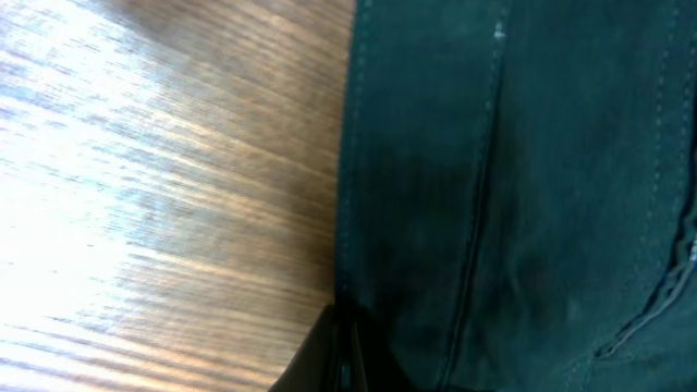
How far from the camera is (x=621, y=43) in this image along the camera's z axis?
106mm

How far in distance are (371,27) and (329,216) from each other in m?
0.052

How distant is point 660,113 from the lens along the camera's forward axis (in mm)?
117

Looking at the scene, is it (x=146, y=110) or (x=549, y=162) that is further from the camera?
(x=549, y=162)

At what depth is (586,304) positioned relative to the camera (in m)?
0.134

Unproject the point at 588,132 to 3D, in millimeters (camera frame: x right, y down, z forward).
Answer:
(77, -21, 113)

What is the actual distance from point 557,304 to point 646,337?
0.060 m

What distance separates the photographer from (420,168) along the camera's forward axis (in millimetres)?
105

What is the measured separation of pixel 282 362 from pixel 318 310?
0.85 inches

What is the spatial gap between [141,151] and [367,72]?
0.060 meters

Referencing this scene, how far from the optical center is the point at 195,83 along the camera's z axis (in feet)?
0.276

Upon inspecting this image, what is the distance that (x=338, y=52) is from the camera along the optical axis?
90 millimetres

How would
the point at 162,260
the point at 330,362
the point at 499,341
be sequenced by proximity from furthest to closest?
the point at 499,341 → the point at 162,260 → the point at 330,362

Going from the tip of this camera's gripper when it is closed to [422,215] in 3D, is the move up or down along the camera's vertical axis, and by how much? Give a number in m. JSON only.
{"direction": "up", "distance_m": 0.028}

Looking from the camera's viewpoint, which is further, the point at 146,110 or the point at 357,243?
the point at 357,243

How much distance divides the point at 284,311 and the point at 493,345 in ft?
0.261

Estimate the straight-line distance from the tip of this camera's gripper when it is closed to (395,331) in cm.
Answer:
3.2

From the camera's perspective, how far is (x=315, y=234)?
4.09 inches

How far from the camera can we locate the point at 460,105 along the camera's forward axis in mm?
100

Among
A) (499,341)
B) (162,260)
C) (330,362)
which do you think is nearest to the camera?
(330,362)

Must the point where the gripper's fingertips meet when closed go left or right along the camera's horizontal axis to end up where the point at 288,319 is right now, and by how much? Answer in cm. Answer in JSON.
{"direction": "left", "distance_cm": 1.8}

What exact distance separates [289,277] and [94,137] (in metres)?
0.061

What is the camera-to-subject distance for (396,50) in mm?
93

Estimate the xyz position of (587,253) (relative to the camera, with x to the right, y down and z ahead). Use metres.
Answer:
(0.087, 0.020, 0.128)

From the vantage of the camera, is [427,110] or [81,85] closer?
[81,85]

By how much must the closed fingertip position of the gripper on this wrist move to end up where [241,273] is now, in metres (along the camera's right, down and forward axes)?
(-0.030, -0.012, 0.007)

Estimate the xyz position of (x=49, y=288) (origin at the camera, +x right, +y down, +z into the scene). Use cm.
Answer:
(-7.7, 2.3, 9.0)
